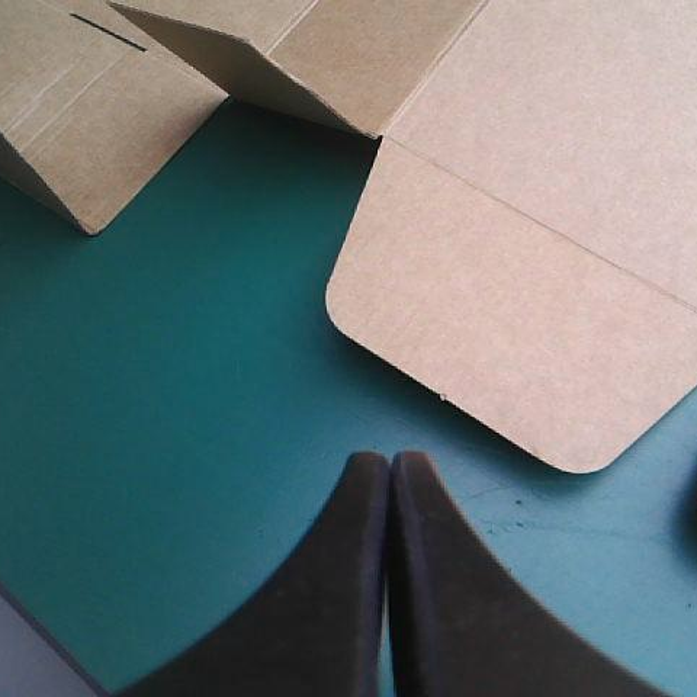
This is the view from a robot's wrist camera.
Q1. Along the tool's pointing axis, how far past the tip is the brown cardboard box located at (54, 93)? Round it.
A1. 29 cm

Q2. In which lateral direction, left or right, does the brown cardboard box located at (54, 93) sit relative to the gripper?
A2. left

